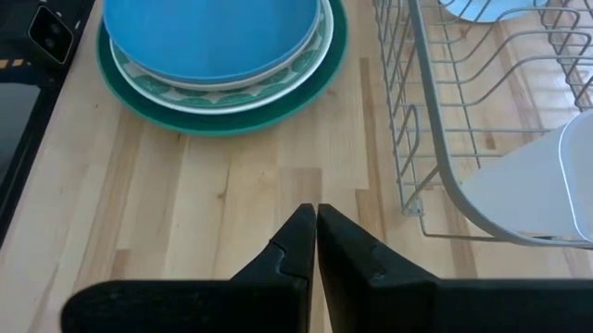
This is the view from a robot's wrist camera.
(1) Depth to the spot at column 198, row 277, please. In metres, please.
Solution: 0.245 metres
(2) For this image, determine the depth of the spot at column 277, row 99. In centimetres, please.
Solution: 26.8 centimetres
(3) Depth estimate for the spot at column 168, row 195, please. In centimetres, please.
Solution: 27.1 centimetres
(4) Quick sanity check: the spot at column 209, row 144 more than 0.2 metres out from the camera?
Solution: yes
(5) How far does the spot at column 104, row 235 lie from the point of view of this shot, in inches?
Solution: 10.1 inches
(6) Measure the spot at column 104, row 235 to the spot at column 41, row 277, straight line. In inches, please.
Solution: 2.2 inches
